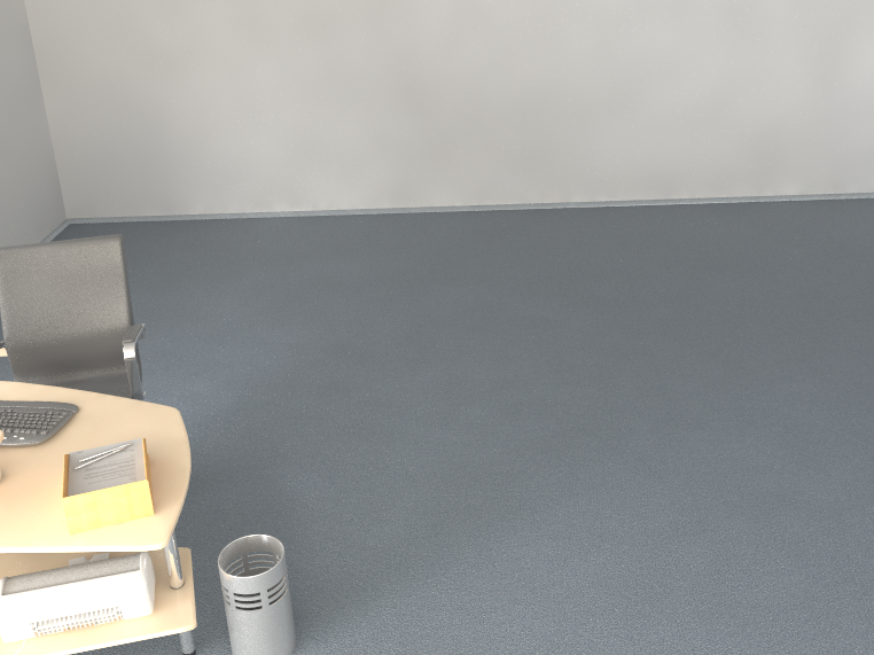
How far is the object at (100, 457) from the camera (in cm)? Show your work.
Opposite edges: (75, 468), (131, 444)
True span ≈ 17.7 cm
Span in the image = √((131 − 75)² + (468 − 444)²) = 61 px
Focal length ≈ 1020 px
Distance = focal length × true span / span in the image = 1020 × 17.7 / 61 = 296.0 cm
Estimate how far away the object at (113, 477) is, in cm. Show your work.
Opposite edges: (62, 483), (150, 483)
True span ≈ 25.2 cm
Span in the image = 150 − 62 = 88 px
Distance = focal length × true span / span in the image = 1020 × 25.2 / 88 = 292.1 cm
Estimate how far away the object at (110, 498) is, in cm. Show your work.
Opposite edges: (62, 495), (151, 495)
True span ≈ 25.6 cm
Span in the image = 151 − 62 = 89 px
Distance = focal length × true span / span in the image = 1020 × 25.6 / 89 = 293.4 cm
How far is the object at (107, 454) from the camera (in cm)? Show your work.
Opposite edges: (78, 465), (131, 442)
True span ≈ 17.1 cm
Span in the image = √((131 − 78)² + (465 − 442)²) = 58 px
Distance = focal length × true span / span in the image = 1020 × 17.1 / 58 = 300.7 cm
